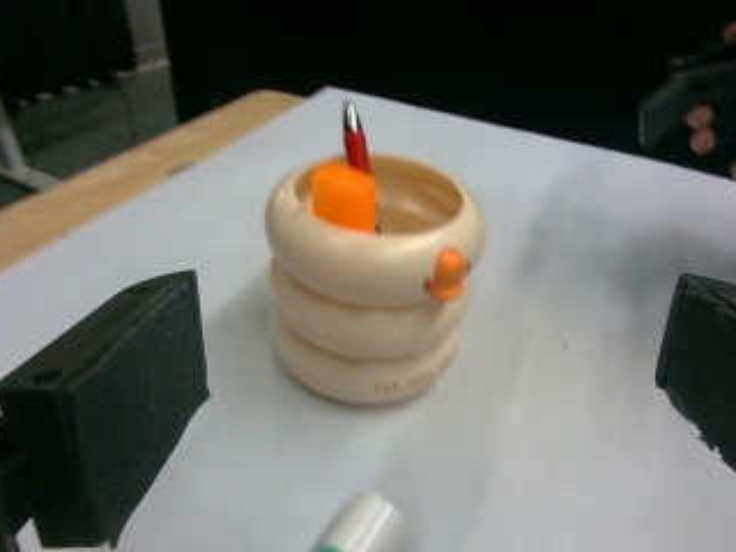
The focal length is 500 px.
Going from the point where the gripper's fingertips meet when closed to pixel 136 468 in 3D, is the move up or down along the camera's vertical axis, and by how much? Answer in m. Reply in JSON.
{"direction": "down", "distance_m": 0.021}

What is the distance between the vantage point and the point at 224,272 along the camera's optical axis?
334 mm

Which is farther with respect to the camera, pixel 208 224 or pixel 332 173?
pixel 208 224

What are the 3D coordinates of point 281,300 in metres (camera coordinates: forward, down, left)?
(0.234, 0.011, 0.040)

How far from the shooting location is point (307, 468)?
22.7 centimetres

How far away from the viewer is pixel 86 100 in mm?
2147

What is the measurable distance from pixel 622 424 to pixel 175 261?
0.947 ft

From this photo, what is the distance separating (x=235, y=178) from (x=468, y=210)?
0.896 feet

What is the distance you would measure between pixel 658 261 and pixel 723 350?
35.7cm

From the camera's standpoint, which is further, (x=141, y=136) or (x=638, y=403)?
(x=141, y=136)

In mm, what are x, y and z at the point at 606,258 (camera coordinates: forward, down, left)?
(383, -13, -186)

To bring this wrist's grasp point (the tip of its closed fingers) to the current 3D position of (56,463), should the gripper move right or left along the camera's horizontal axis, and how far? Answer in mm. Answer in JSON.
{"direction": "left", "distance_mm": 52}

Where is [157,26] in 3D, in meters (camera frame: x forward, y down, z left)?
(2.462, -1.221, 1.027)

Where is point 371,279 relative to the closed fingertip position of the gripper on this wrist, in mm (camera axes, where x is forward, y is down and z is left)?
(88, -6, 12)

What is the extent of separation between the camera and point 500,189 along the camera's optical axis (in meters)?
0.460

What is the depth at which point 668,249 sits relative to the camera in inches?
15.76

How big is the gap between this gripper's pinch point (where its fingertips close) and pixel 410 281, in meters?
0.089

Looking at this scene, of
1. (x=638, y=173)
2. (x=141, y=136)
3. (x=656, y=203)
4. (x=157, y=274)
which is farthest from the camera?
(x=141, y=136)

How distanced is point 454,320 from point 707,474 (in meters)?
0.146

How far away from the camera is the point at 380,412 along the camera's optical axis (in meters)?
0.254

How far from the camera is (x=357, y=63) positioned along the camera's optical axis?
1259 millimetres

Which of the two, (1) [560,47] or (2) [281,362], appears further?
(1) [560,47]

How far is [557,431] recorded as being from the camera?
252 mm

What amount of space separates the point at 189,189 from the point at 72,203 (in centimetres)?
10.1

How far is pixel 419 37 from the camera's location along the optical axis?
3.768 ft

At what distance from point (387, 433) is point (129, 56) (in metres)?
2.621

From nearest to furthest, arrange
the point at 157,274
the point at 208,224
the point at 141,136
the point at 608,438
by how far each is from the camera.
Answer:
the point at 608,438
the point at 157,274
the point at 208,224
the point at 141,136
